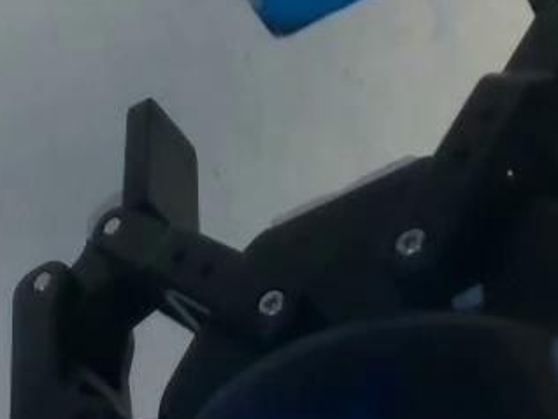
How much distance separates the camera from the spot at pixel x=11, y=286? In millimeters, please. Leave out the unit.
491
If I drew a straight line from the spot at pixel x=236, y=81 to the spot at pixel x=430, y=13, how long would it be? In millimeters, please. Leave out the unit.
77
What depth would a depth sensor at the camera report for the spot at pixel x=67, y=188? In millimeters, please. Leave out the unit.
450
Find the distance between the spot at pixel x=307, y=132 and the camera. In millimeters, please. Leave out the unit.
429
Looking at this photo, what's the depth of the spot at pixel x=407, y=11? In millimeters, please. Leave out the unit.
392
